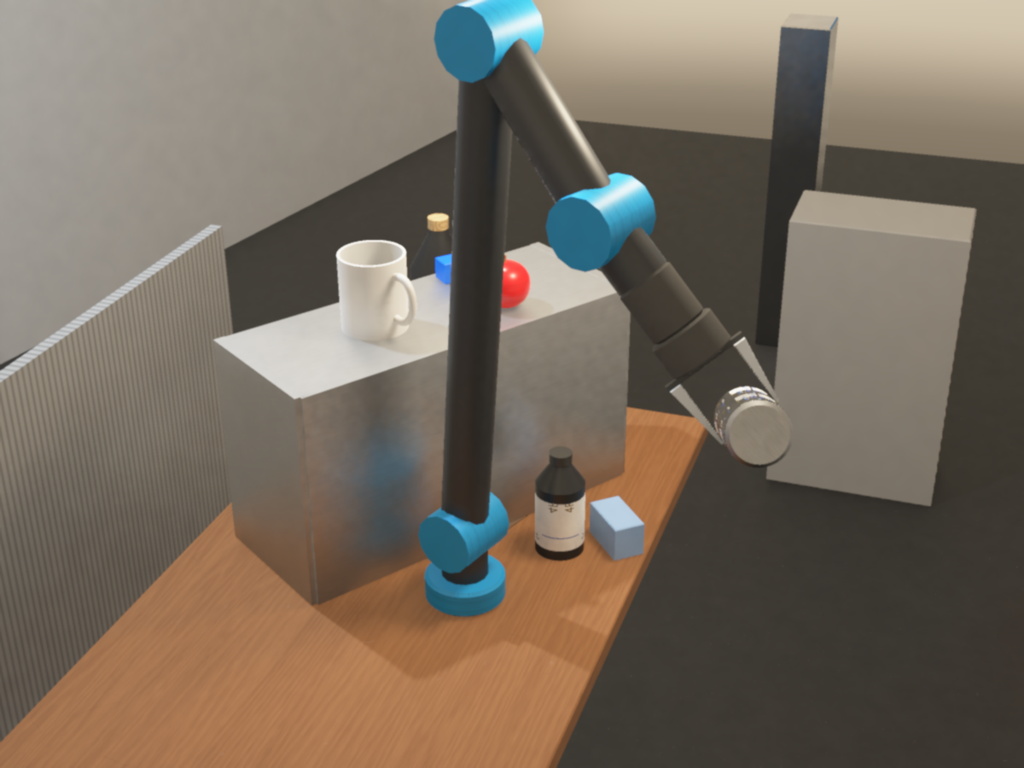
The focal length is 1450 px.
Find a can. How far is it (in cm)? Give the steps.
Location: (753, 427)
Edge pixels: (729, 450), (776, 403)
Size in pixels = √((776 - 729)² + (450 - 403)²) = 66 px
Actual size ≈ 6.4 cm
Depth = focal length · actual size / size in pixels = 1450 · 6.4 / 66 = 140.6 cm
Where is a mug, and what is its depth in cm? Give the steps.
Location: (375, 290)
Edge pixels: (374, 241), (380, 340)
Size in pixels = √((380 - 374)² + (340 - 241)²) = 99 px
Actual size ≈ 13.0 cm
Depth = focal length · actual size / size in pixels = 1450 · 13.0 / 99 = 190.4 cm
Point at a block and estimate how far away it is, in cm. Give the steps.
Location: (616, 528)
Edge pixels: (594, 501), (639, 554)
Size in pixels = √((639 - 594)² + (554 - 501)²) = 70 px
Actual size ≈ 9.1 cm
Depth = focal length · actual size / size in pixels = 1450 · 9.1 / 70 = 188.5 cm
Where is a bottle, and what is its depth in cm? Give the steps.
Location: (560, 508)
Edge pixels: (560, 446), (560, 560)
Size in pixels = 560 - 446 = 114 px
Actual size ≈ 15.2 cm
Depth = focal length · actual size / size in pixels = 1450 · 15.2 / 114 = 193.3 cm
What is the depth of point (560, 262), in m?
2.02
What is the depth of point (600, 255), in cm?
140.6
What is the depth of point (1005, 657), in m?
3.20
